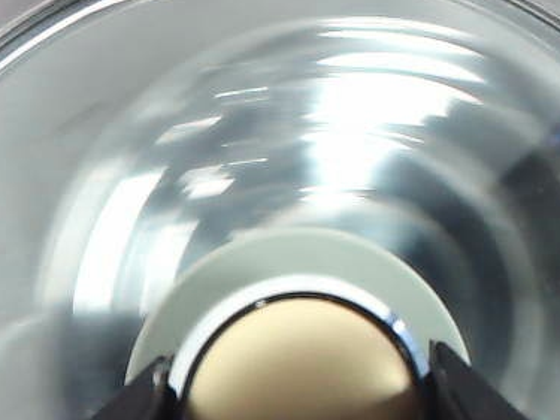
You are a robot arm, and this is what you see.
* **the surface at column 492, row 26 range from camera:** 18.7cm
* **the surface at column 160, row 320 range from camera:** 12.6cm
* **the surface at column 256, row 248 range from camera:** 12.3cm
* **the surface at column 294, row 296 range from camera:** 10.7cm
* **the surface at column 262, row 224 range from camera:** 21.1cm
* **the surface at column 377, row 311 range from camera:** 10.5cm
